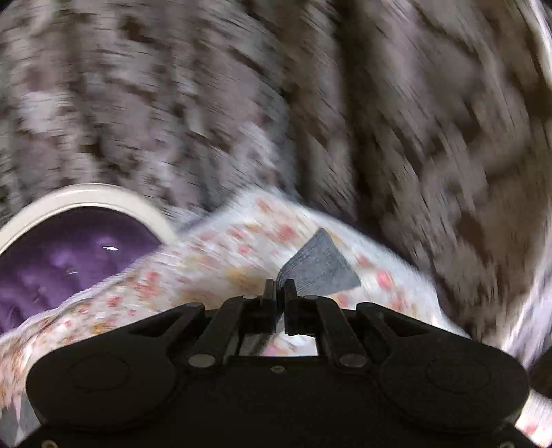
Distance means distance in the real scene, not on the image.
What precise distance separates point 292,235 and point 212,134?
0.25 metres

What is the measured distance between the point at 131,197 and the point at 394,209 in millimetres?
483

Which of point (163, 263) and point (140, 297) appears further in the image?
point (163, 263)

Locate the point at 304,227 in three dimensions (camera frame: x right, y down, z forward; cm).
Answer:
(4.3, 0.1, 43.6)

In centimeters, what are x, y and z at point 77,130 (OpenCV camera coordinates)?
(-37.9, -18.0, 34.7)

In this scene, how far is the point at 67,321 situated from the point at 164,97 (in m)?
0.45

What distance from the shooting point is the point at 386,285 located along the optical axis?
31.8 cm

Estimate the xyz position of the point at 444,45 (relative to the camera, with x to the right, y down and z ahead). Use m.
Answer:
(0.179, -0.197, 0.182)

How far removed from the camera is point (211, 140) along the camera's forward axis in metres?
0.47

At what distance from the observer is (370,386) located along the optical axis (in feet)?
0.15

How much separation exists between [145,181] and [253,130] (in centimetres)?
23.9

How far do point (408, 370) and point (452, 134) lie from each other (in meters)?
0.28

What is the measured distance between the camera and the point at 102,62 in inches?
11.49

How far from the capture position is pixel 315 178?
0.50 m

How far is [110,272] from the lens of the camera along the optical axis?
0.44 meters

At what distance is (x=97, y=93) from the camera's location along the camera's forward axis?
1.118ft

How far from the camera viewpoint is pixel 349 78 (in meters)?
0.33

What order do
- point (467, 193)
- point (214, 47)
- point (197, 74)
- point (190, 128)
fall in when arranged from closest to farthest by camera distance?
1. point (467, 193)
2. point (214, 47)
3. point (197, 74)
4. point (190, 128)

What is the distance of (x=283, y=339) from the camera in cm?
28.0

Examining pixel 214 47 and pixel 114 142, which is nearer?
pixel 214 47

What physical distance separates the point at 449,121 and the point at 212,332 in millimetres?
303

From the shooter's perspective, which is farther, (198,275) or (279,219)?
(279,219)

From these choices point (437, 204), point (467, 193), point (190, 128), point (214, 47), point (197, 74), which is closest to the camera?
point (467, 193)
